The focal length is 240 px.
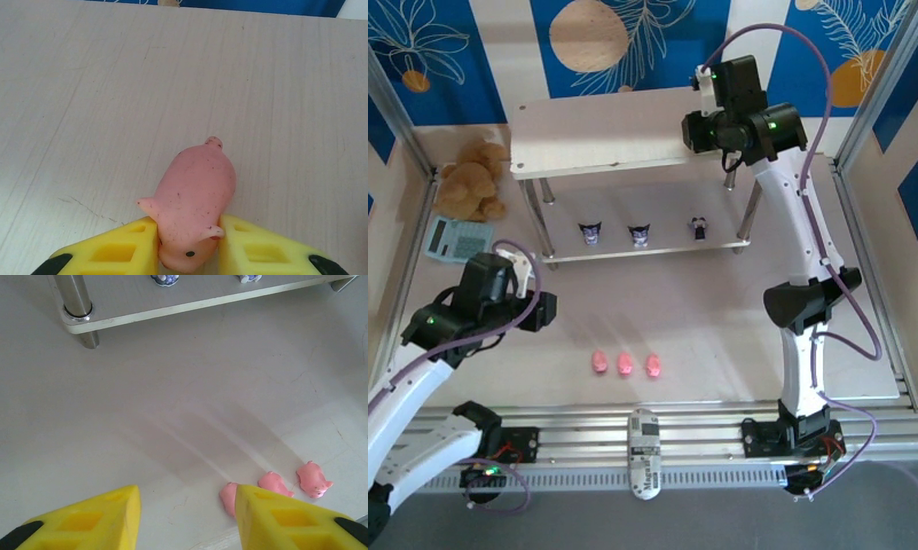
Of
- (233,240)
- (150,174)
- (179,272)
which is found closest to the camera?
(233,240)

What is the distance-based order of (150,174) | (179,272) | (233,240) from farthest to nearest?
1. (150,174)
2. (179,272)
3. (233,240)

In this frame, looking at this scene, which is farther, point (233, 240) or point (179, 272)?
point (179, 272)

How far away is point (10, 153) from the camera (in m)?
0.13

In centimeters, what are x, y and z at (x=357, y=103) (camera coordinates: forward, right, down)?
(12.4, 8.9, -1.8)

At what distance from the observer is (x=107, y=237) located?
0.07m

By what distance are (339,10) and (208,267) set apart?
337 millimetres

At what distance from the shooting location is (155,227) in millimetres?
80

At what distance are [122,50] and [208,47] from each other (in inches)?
2.10

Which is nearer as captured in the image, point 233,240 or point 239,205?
point 233,240

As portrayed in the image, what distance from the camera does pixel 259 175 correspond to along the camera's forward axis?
11.1 centimetres

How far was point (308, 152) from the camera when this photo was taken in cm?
11.4

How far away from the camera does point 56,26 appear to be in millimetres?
168

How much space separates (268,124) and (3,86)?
0.16 metres

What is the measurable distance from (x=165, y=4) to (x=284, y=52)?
0.921ft

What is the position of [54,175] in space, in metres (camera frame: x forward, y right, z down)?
(0.120, -0.064, 0.019)

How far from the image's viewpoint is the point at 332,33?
14.6 cm

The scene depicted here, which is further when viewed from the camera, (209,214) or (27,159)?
(27,159)

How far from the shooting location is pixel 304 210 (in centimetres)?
10.3

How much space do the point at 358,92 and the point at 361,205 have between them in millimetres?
61

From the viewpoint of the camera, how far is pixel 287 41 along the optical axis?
0.478 feet

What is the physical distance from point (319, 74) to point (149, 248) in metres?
0.13

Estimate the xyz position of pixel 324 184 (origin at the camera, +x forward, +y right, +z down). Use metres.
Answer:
(0.107, 0.063, 0.021)
